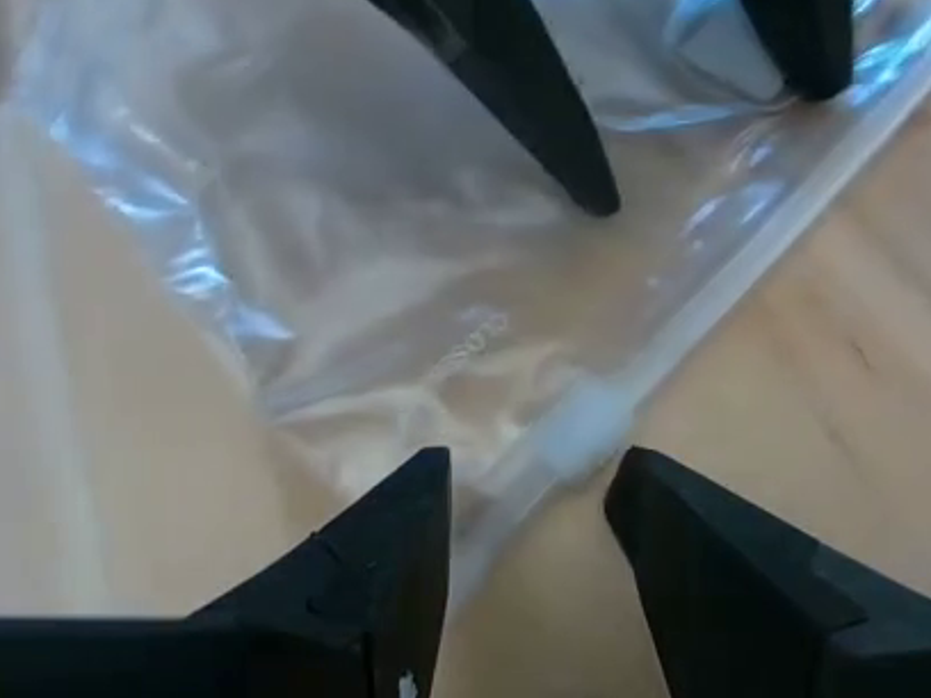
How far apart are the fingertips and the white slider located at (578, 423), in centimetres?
1.2cm
